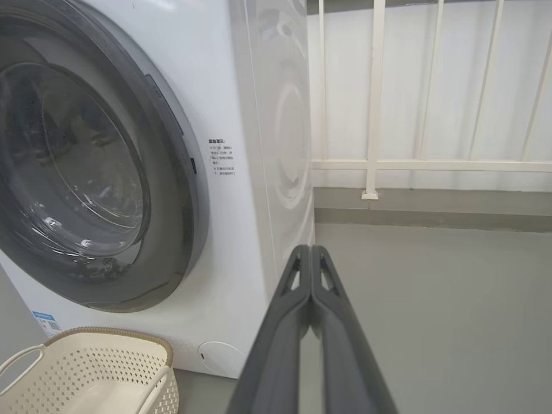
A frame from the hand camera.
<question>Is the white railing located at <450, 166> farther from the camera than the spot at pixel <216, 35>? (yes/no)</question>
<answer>Yes.</answer>
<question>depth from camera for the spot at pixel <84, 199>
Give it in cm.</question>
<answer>50.8 cm.</answer>
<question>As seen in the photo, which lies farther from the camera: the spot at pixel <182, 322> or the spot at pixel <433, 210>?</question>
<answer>The spot at pixel <433, 210>.</answer>
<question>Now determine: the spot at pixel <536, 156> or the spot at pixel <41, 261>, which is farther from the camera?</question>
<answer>The spot at pixel <536, 156>.</answer>
